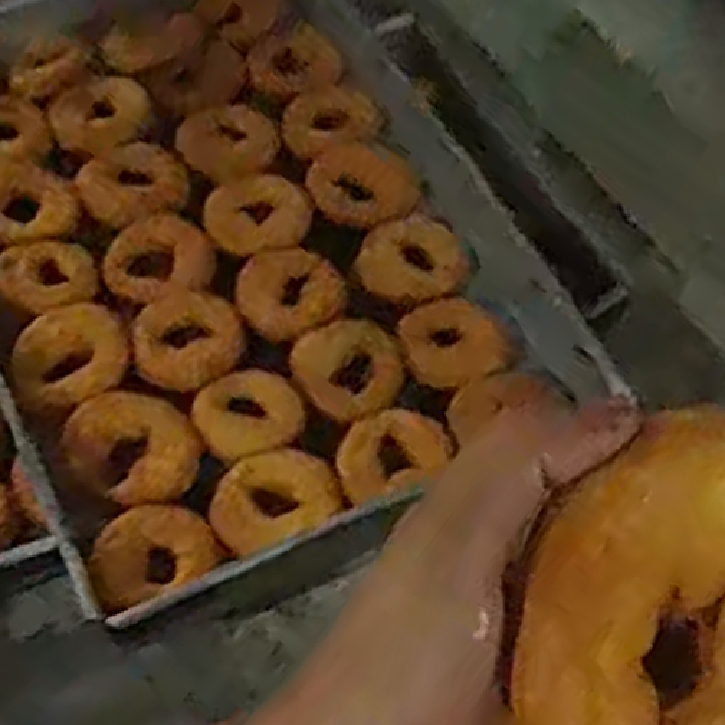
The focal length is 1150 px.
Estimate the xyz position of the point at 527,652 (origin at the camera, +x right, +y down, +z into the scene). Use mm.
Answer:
(36, 63, 248)

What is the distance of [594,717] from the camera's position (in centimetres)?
24.6

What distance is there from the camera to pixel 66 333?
0.903 metres

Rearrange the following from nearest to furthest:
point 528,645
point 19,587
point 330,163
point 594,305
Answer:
point 528,645 < point 19,587 < point 594,305 < point 330,163

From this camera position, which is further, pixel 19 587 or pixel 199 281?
pixel 199 281

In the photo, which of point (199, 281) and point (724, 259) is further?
point (724, 259)

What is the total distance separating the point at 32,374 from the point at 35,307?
67mm

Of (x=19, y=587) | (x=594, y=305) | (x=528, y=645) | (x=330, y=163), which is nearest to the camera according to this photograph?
(x=528, y=645)

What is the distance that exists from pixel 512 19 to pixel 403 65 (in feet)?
0.723

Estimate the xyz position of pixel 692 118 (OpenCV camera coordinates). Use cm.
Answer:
(30.3, -22.3, 107.6)

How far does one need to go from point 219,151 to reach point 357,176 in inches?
5.03

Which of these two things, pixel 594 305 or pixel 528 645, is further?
pixel 594 305

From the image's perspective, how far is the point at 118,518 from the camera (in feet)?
2.611

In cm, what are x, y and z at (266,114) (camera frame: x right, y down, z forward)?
(-8.8, -22.7, 107.2)

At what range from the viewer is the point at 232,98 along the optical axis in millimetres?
1068

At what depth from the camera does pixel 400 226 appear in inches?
38.55

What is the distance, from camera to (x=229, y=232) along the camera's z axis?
0.993m

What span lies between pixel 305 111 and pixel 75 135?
0.212m

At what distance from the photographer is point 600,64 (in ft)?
3.651

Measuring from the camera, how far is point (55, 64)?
108.6 centimetres

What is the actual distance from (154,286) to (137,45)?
11.29 inches

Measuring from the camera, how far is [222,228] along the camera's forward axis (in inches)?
39.35

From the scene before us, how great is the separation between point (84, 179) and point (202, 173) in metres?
0.103
